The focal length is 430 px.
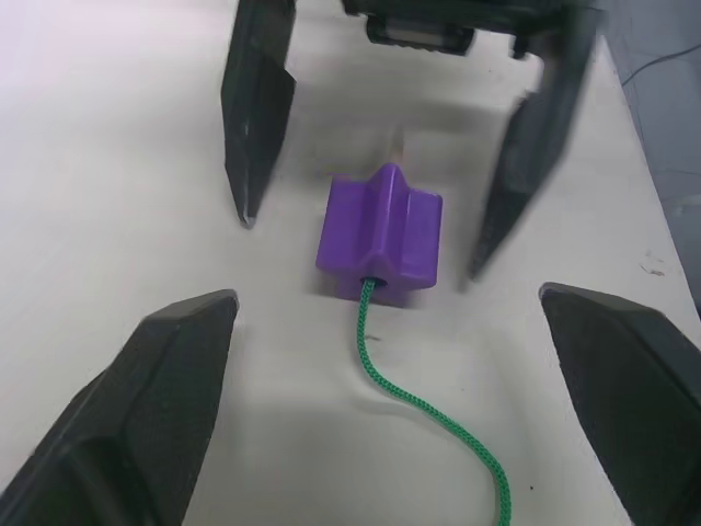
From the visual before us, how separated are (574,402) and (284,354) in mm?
70

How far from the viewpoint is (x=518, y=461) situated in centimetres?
10.4

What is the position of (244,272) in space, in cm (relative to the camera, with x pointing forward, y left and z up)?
(12.8, 3.1, -0.3)

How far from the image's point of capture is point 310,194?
0.466 ft

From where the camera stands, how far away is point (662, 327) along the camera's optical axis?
69 mm

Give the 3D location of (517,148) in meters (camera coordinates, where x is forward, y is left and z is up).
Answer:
(0.114, -0.044, 0.030)

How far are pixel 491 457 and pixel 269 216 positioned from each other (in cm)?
9.2

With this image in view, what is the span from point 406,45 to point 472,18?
0.02 meters

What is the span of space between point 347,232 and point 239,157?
0.134 feet

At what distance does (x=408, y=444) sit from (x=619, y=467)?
0.05 metres

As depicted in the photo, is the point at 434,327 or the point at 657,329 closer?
the point at 657,329

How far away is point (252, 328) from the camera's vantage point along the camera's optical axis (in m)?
0.12

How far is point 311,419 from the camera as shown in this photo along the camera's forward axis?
0.356 feet

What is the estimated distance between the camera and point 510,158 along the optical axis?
0.11m

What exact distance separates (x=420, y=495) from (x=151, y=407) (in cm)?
7.0

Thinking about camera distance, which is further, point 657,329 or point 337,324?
point 337,324

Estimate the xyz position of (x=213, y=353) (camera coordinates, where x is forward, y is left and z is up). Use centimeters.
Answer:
(8.5, 2.7, -1.8)

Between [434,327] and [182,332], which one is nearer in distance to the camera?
[182,332]

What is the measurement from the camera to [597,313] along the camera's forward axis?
77 mm

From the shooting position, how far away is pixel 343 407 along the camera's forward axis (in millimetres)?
110

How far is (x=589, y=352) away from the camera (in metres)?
0.08
